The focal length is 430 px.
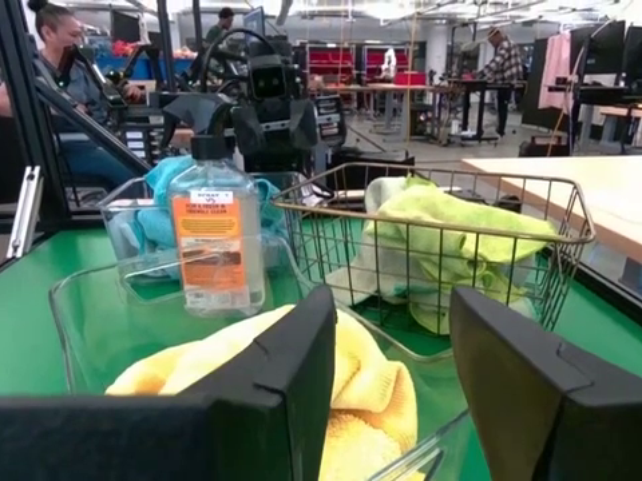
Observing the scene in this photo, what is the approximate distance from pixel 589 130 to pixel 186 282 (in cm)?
479.1

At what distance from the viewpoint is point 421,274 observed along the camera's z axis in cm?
38.5

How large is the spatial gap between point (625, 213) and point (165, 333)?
2.387 ft

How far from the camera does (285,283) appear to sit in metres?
0.520

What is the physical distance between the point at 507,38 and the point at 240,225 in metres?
5.329

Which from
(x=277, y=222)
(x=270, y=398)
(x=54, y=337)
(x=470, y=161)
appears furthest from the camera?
(x=470, y=161)

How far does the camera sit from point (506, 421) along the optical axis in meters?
0.074

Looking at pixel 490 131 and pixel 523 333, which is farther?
pixel 490 131

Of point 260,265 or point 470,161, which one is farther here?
point 470,161

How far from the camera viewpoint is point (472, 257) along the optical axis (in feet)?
1.148

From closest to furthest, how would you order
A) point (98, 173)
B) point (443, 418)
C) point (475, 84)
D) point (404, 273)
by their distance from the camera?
point (443, 418) < point (404, 273) < point (98, 173) < point (475, 84)

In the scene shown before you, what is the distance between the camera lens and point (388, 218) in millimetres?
355

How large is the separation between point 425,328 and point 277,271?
7.98 inches

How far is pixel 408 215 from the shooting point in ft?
1.203

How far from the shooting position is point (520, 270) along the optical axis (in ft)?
1.177

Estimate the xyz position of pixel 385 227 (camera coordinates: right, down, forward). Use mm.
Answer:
(57, -11, 374)

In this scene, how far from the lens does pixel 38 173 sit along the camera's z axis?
69.4 cm

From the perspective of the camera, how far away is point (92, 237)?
708mm

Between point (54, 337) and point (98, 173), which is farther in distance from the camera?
point (98, 173)

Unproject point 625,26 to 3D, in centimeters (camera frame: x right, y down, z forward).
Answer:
(271.2, -191.5, 363.9)

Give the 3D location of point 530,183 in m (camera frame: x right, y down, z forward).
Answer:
(0.443, -0.120, 0.884)

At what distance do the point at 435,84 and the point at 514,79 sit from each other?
90.3cm

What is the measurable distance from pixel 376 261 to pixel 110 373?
245 mm
